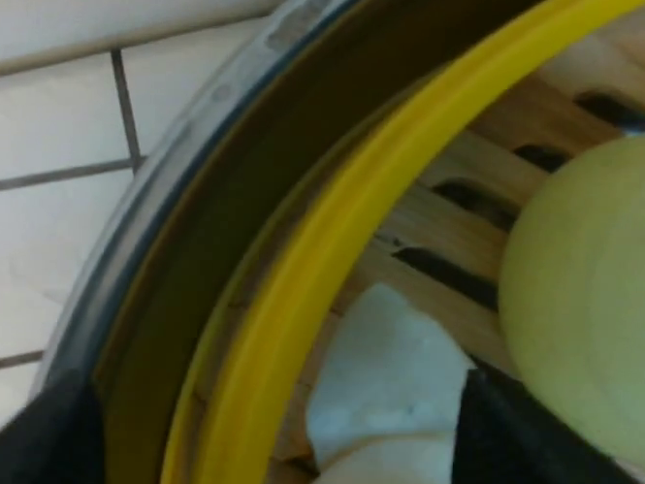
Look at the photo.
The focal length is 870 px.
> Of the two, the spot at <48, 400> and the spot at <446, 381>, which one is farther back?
The spot at <446, 381>.
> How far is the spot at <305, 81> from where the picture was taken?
Roughly 13 centimeters.
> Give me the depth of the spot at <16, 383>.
Roughly 18 centimeters.
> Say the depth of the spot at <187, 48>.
Roughly 19 centimeters.
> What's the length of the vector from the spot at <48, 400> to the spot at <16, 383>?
Roughly 9 centimeters.
